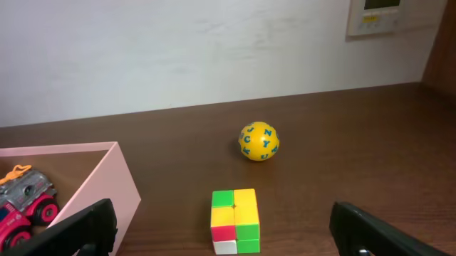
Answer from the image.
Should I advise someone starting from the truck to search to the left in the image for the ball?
no

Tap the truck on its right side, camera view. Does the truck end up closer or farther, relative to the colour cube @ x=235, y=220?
farther

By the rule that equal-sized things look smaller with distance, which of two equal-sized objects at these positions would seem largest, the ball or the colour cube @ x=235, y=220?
the colour cube

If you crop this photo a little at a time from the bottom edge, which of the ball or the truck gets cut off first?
the truck

